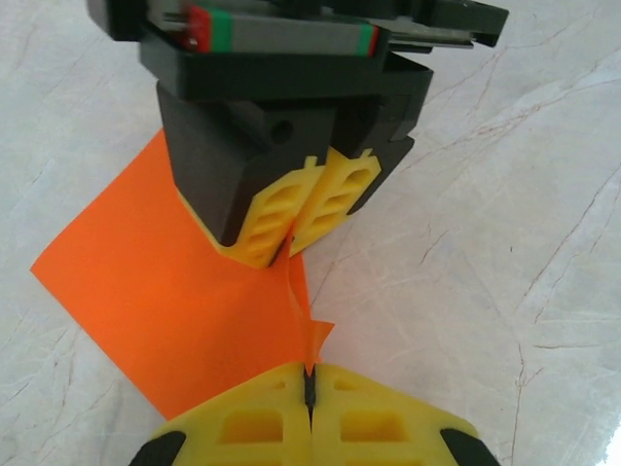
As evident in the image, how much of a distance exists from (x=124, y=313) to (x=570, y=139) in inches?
8.19

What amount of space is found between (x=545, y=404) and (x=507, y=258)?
0.053m

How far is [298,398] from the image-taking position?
74 mm

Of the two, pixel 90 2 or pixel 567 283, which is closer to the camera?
pixel 90 2

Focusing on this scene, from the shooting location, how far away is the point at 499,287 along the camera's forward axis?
153 mm

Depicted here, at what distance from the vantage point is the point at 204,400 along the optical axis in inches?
6.12

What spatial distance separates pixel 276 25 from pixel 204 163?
0.047 meters

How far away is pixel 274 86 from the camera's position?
80mm

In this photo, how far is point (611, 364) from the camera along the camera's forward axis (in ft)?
0.445

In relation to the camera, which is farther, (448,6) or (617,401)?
(617,401)

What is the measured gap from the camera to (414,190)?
176mm

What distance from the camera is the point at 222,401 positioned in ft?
0.235

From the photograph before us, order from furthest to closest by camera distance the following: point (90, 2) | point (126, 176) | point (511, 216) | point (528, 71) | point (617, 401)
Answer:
point (126, 176) → point (528, 71) → point (511, 216) → point (617, 401) → point (90, 2)

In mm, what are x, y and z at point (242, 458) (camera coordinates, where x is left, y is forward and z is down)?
(10, 57, 32)

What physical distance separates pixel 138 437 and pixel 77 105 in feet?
0.644

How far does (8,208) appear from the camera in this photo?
22.4cm

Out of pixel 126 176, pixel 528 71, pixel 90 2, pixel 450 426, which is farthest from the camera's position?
pixel 126 176

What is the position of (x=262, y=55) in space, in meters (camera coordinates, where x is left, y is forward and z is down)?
(0.009, 0.075, -0.033)

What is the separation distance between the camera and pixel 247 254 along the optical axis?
0.135 m

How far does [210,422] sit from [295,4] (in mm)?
76

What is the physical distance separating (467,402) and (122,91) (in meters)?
0.243

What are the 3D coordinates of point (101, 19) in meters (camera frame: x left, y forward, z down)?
(0.042, 0.081, -0.043)

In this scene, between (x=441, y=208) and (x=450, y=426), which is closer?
(x=450, y=426)
